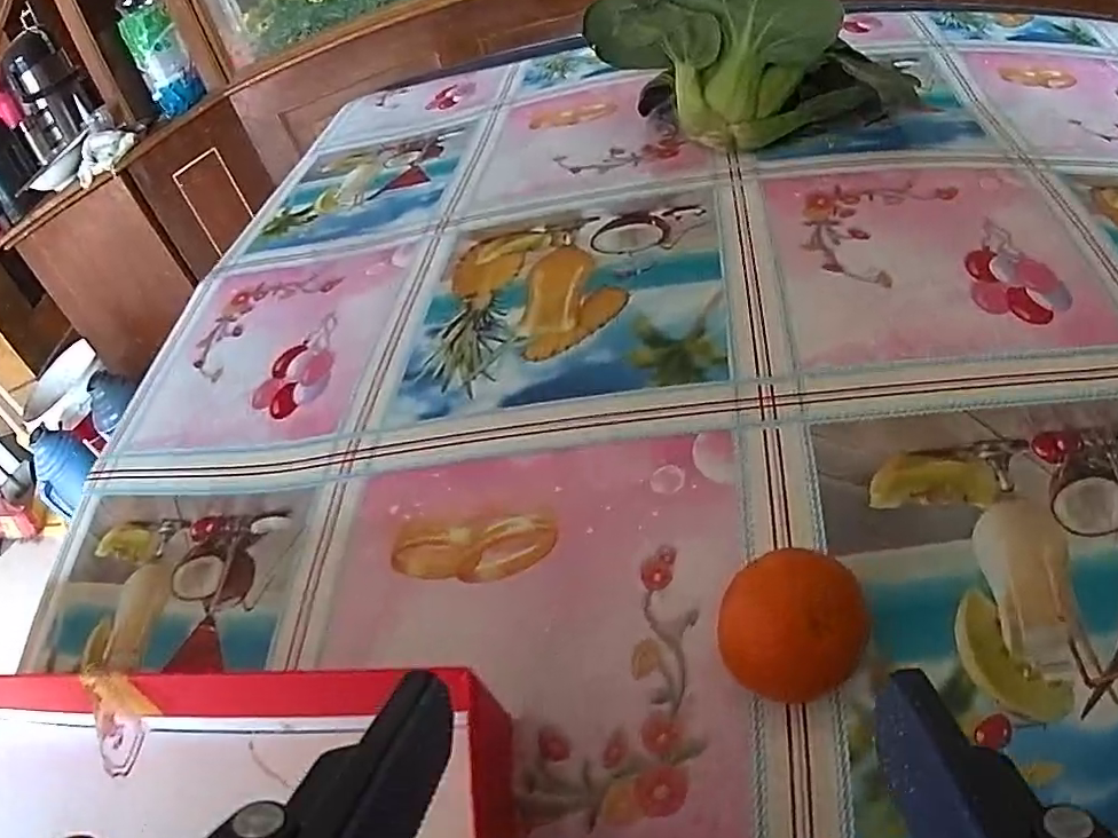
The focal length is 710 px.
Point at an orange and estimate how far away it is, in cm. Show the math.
Location: (792, 625)
Endpoints: (788, 547), (800, 705)
Span in the image = sqrt((800 - 788)**2 + (705 - 547)**2) = 158 px
Real span ~ 3.4 cm
Distance from the camera = focal length * real span / span in the image = 710 * 3.4 / 158 = 15.3 cm
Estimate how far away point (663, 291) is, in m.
0.252
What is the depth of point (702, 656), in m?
0.168
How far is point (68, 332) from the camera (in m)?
1.362
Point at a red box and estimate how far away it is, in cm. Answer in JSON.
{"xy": [209, 777], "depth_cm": 15.8}
